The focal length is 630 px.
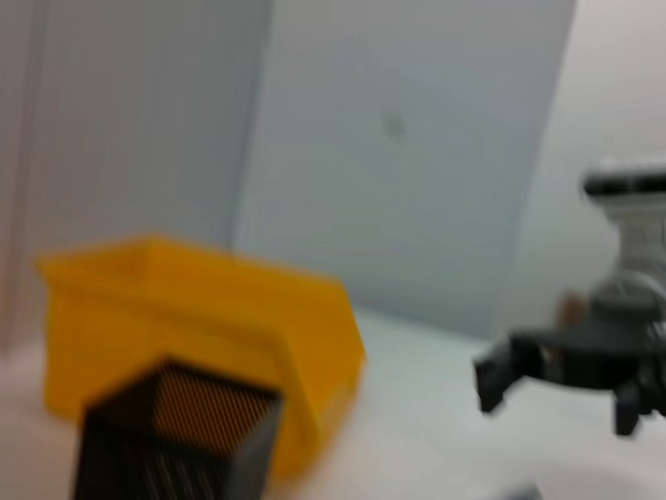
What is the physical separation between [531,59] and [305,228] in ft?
1.232

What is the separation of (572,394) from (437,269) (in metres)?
0.266

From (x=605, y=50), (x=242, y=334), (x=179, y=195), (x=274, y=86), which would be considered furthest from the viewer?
(x=605, y=50)

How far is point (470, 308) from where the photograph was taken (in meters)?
0.906

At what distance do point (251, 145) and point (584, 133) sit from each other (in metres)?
1.873

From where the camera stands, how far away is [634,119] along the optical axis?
2.352 metres

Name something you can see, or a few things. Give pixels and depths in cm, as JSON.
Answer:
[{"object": "pen holder", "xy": [178, 439], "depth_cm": 26.7}, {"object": "yellow bin", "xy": [199, 324], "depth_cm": 40.5}]

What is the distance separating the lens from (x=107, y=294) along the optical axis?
0.420 meters

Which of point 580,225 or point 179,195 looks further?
point 580,225

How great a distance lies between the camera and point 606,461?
0.558 m

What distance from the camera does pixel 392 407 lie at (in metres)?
0.584

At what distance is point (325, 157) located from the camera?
2.920 feet

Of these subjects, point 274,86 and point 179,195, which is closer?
point 179,195

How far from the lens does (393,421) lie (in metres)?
0.559

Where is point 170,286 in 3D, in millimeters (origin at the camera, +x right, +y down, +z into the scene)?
(-135, 30, 549)

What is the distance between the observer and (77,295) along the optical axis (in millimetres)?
430

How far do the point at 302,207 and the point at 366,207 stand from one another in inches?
3.65

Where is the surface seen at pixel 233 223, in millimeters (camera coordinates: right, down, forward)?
(-136, -43, 927)
